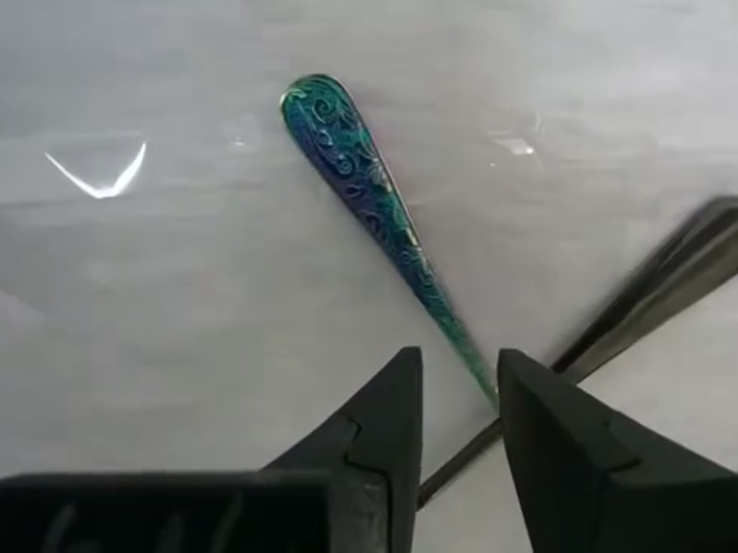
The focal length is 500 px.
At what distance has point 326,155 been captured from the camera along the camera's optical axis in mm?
122

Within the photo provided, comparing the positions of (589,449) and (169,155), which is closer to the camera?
(589,449)

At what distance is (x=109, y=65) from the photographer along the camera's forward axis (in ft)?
0.404

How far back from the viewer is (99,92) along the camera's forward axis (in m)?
0.126

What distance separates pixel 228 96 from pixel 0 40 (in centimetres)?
5.3

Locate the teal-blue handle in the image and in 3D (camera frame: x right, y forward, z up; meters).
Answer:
(375, 194), at (0.002, 0.124, 0.020)

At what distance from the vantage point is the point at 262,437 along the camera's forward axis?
0.513ft

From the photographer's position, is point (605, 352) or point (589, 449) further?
point (605, 352)

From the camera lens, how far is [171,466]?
0.538ft

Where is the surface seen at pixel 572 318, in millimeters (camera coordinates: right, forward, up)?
(57, 134, -12)

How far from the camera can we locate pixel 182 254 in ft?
0.452

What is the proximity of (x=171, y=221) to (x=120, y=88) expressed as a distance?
0.033 metres

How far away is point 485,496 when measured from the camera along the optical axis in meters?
0.158

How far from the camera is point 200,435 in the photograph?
0.520 ft

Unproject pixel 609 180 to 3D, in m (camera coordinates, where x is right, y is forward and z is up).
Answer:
(0.061, 0.120, 0.024)

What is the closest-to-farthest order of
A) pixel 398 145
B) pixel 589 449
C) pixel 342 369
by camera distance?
1. pixel 589 449
2. pixel 398 145
3. pixel 342 369

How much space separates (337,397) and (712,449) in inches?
4.64

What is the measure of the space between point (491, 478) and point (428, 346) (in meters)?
0.052

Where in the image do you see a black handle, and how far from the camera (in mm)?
[675,272], 124 mm
